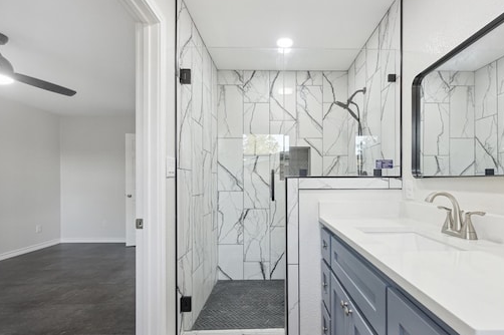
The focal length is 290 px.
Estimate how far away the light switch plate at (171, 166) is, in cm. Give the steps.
Edge pixels: (170, 156), (170, 178)
Actual span ≈ 12.8 cm
Apparent span = 178 − 156 = 22 px
Depth = focal length × actual span ÷ apparent span = 290 × 12.8 ÷ 22 = 168.7 cm
